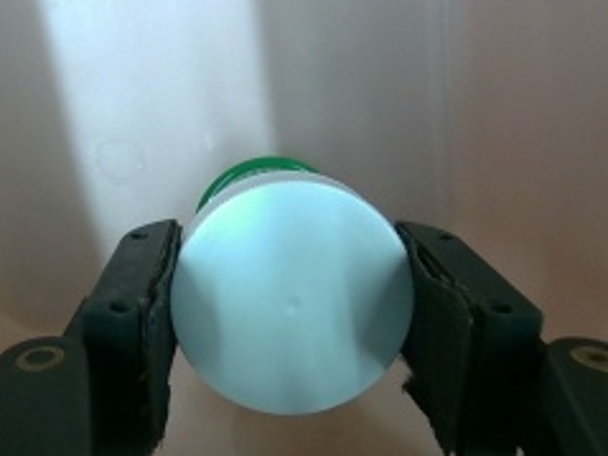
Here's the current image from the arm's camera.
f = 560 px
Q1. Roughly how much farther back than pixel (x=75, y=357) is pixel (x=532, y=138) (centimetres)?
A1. 10.6 cm.

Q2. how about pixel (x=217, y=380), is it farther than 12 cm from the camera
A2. Nope.

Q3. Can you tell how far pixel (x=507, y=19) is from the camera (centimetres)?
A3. 15.9 cm.

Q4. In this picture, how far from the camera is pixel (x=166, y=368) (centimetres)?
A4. 8.3 cm.

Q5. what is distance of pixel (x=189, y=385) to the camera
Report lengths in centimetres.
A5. 17.9 cm.

